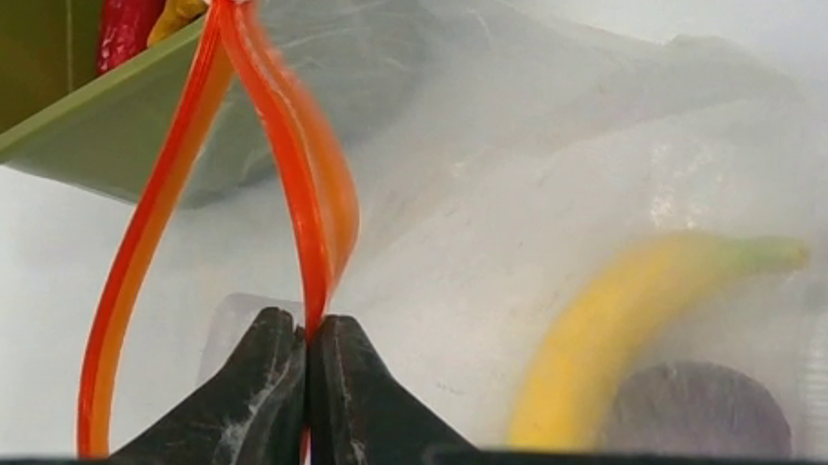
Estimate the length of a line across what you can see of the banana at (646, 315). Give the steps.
Real size ~ 13.4 cm
Edges: (509, 433), (737, 238)
Size in pixels = sqrt((737 - 509)**2 + (433 - 238)**2) = 300 px
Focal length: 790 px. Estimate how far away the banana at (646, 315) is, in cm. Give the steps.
Distance from the camera = focal length * real size / size in pixels = 790 * 13.4 / 300 = 35.3 cm
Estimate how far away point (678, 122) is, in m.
0.373
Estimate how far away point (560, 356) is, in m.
0.363
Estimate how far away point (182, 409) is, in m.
0.097
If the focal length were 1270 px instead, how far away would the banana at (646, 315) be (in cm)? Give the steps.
Distance from the camera = focal length * real size / size in pixels = 1270 * 13.4 / 300 = 56.7 cm
